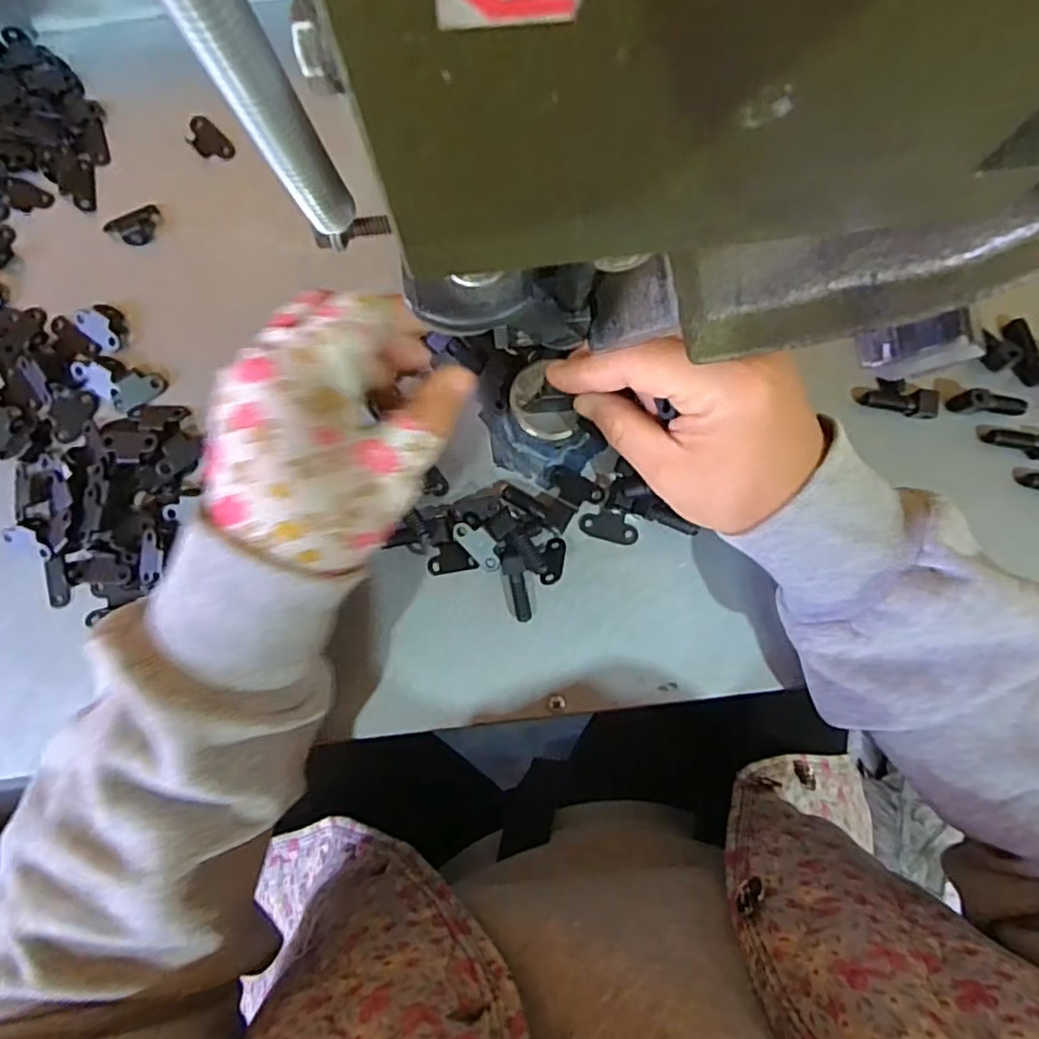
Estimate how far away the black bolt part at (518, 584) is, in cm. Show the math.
Edges: (510, 554), (521, 622)
Physical size ~ 3.4 cm
Size in the image = sqrt((521 - 510)**2 + (622 - 554)**2) = 69 px
Focal length ~ 650 px
Depth = focal length * physical size / size in the image = 650 * 3.4 / 69 = 32.0 cm
